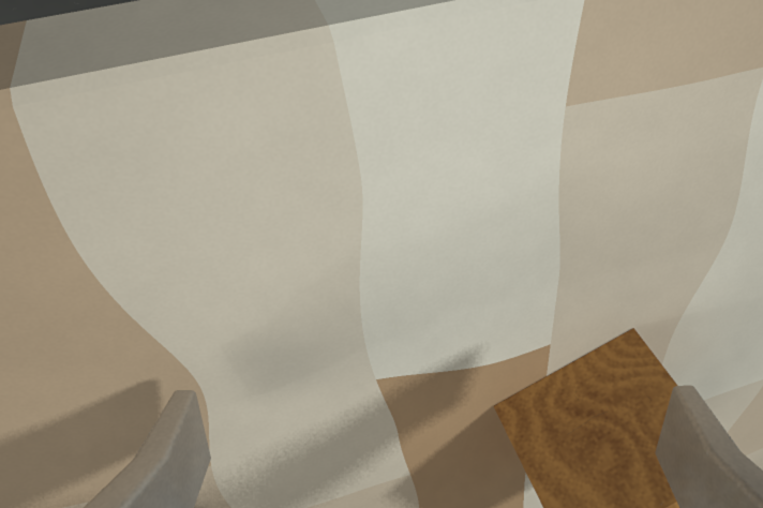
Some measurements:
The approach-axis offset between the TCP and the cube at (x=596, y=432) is 2.7 cm.
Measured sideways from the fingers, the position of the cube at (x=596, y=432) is 4.6 cm to the right.
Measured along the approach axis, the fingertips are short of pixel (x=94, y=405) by 0.5 cm.
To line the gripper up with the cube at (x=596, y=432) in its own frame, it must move 3.1 cm down.
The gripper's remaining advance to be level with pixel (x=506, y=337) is 3.7 cm.
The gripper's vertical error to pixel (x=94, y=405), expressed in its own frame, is 0.2 cm up.
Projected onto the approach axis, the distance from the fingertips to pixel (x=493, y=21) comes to 1.5 cm.
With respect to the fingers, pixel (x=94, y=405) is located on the left.
